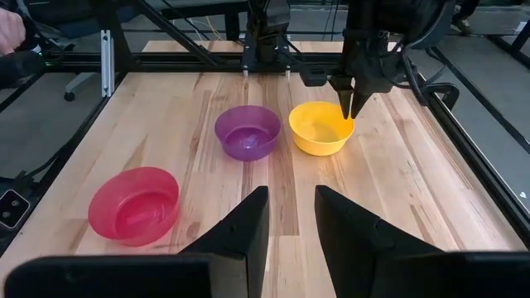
Operator: Let's figure out how wide the yellow bowl at (320, 128) is. Reply in plain English.
Robot: I'd put it at 0.114m.
Operator: which one closer to camera, the purple bowl at (247, 124) or the pink-red bowl at (133, 209)? Reply in plain English.
Robot: Looks like the pink-red bowl.
Operator: In the actual world, the yellow bowl at (320, 128) is how far from the pink-red bowl at (133, 209)? Reply in plain English.
Robot: That's roughly 0.357m.
